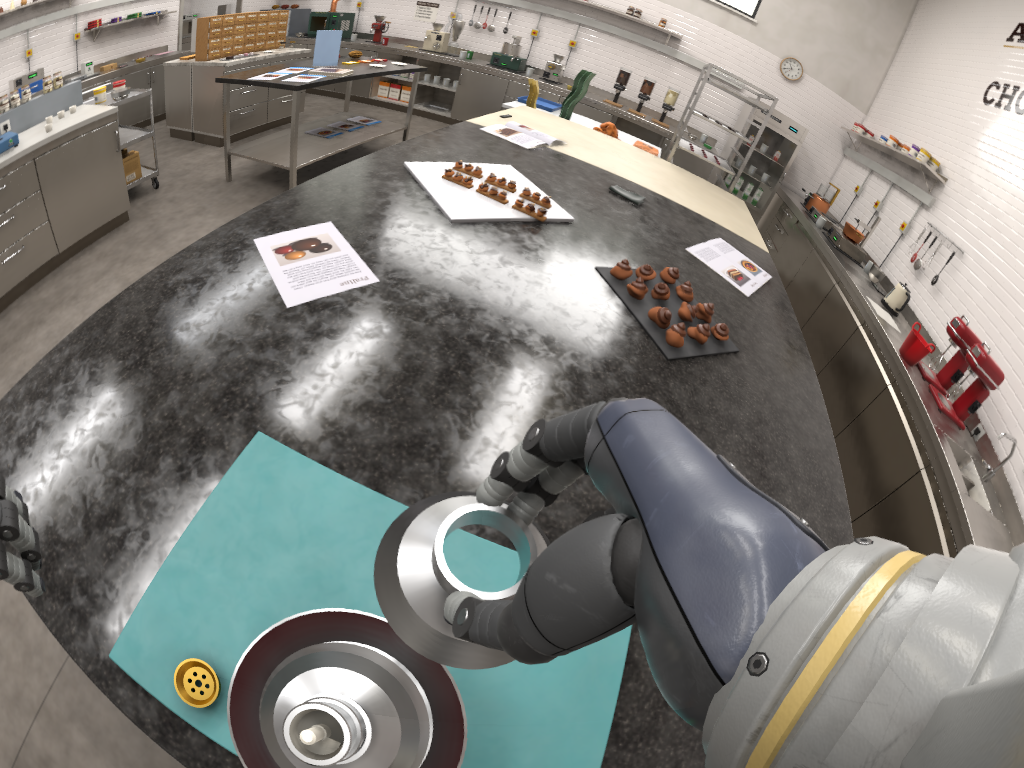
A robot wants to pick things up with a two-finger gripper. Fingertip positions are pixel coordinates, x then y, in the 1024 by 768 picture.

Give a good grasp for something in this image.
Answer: [[201, 715], [202, 652]]

